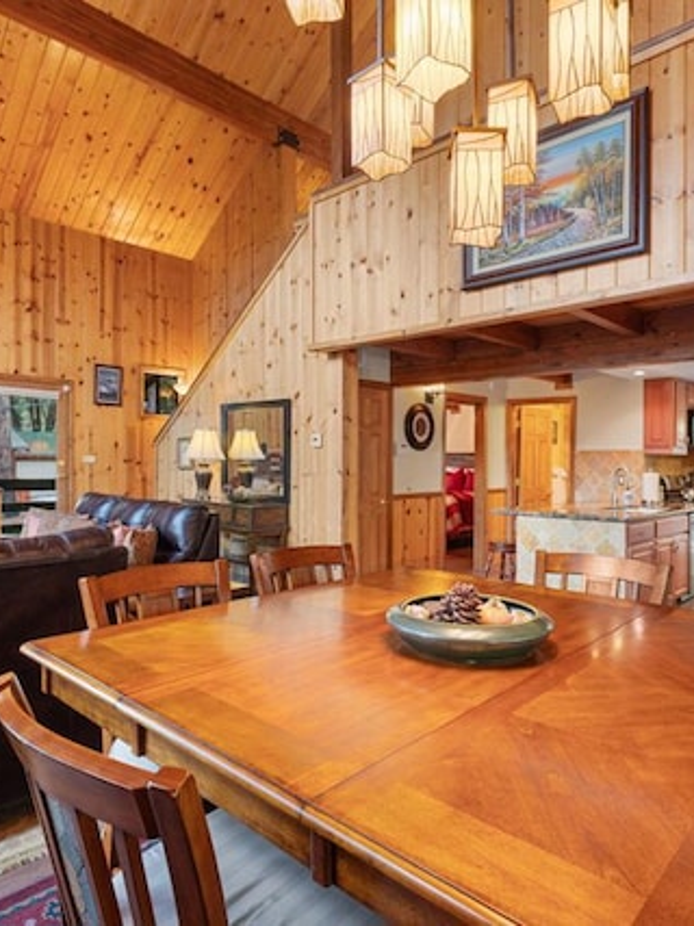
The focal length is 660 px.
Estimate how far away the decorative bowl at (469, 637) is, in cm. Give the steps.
Opposite edges: (385, 620), (552, 631)
Physical size ≈ 35.9 cm
Apparent size = √((552 − 385)² + (631 − 620)²) = 167 px
Depth = focal length × physical size ÷ apparent size = 660 × 35.9 ÷ 167 = 141.9 cm
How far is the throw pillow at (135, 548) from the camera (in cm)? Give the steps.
Opposite edges: (113, 542), (157, 542)
Physical size ≈ 22.9 cm
Apparent size = 157 − 113 = 44 px
Depth = focal length × physical size ÷ apparent size = 660 × 22.9 ÷ 44 = 343.5 cm
